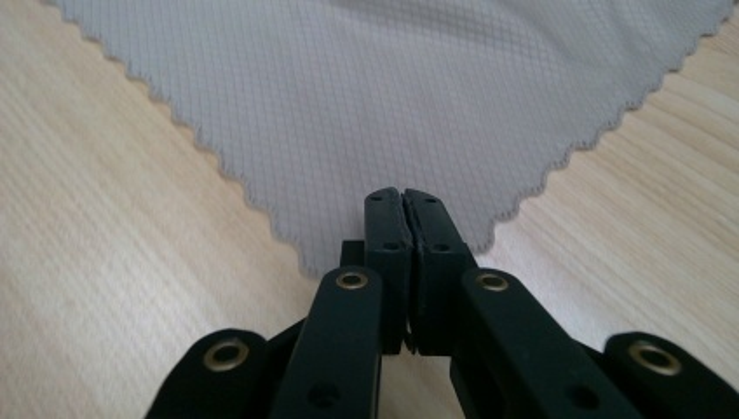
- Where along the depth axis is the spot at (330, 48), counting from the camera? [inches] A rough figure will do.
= 6
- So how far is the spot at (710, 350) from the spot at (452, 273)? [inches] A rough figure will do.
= 3
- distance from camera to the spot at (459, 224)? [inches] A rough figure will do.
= 5
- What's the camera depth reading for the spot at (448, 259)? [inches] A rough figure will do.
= 3
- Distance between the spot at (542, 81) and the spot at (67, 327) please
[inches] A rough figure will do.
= 7
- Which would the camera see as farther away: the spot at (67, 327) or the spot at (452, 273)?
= spot at (67, 327)
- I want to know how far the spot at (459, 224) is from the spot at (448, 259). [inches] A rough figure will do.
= 2
